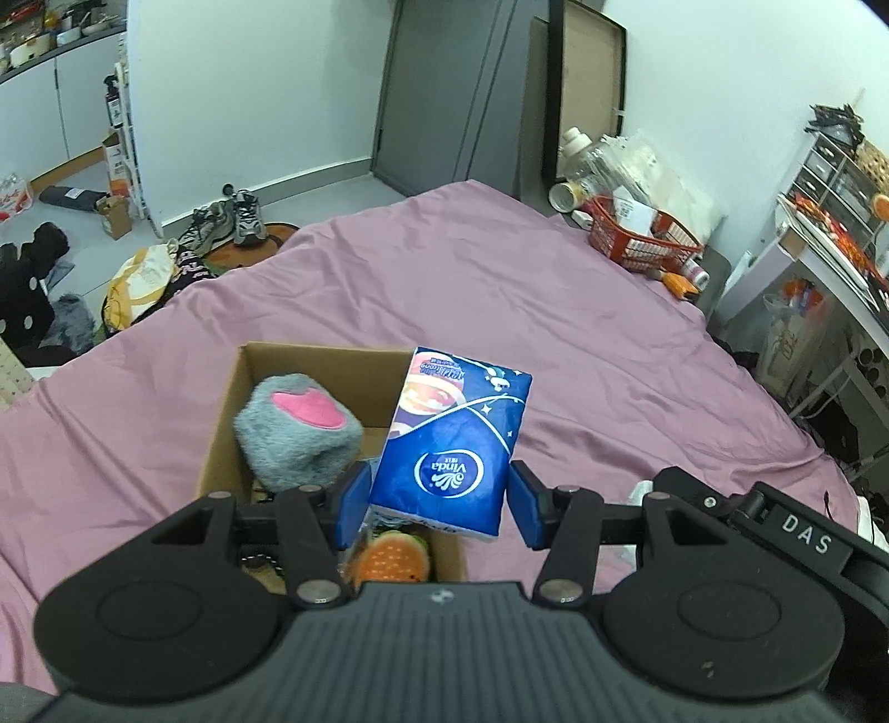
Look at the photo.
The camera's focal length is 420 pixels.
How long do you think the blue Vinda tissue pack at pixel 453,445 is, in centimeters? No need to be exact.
about 6 cm
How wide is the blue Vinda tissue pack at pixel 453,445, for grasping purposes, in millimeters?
about 44 mm
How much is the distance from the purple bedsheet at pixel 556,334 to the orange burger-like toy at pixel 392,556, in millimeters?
about 316 mm
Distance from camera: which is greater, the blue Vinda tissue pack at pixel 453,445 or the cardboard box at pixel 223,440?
the cardboard box
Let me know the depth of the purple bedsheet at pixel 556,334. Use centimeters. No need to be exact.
about 46 cm
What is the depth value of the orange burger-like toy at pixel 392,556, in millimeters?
about 245 mm
